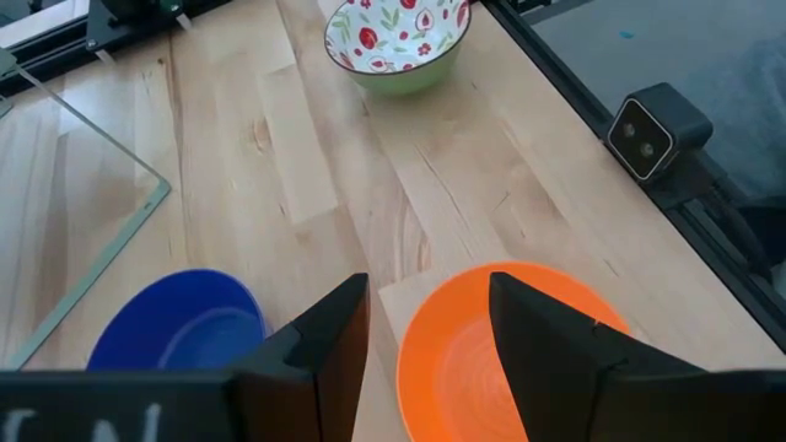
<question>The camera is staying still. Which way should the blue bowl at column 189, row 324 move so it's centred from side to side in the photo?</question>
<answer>Right.</answer>
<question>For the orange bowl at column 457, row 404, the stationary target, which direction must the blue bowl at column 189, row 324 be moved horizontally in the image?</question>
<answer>Right.</answer>
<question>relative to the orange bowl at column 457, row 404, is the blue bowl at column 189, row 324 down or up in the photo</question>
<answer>Up.</answer>
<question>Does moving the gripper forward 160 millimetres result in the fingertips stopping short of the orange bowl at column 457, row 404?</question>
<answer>No.</answer>
